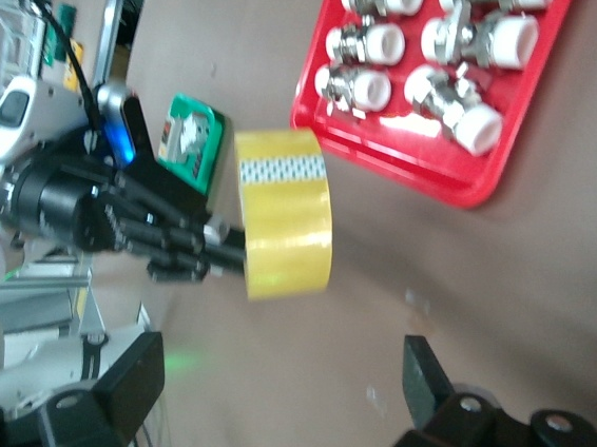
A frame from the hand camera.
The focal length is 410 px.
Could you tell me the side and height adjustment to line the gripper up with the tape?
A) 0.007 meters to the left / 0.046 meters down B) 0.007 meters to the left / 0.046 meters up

B

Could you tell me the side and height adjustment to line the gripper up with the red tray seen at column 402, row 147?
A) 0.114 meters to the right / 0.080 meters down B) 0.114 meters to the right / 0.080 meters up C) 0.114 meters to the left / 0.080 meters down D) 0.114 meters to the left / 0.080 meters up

B

